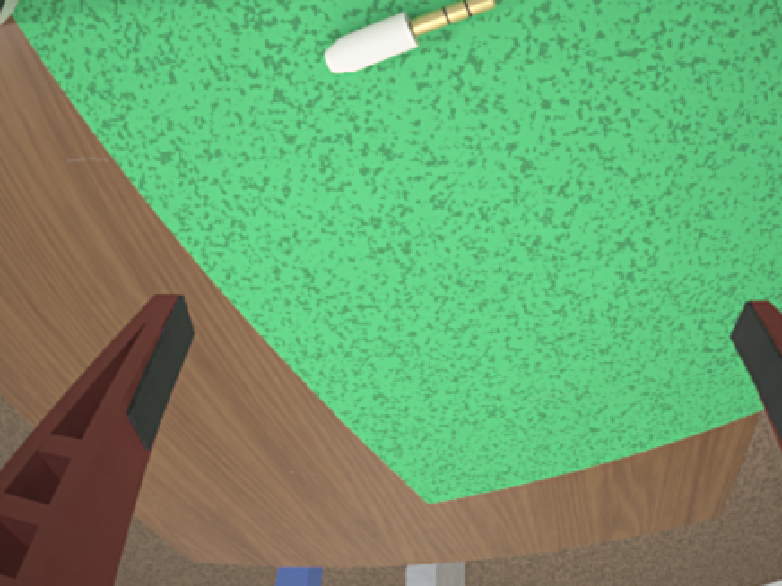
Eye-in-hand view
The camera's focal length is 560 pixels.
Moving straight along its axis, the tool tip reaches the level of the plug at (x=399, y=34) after 13 cm.
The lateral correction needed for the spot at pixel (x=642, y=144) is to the right.
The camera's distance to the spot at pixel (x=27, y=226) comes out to 25 cm.
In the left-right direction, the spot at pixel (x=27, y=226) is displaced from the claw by 21 cm left.
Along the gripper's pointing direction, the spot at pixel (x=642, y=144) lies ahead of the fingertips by 14 cm.
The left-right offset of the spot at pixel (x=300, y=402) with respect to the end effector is 8 cm left.
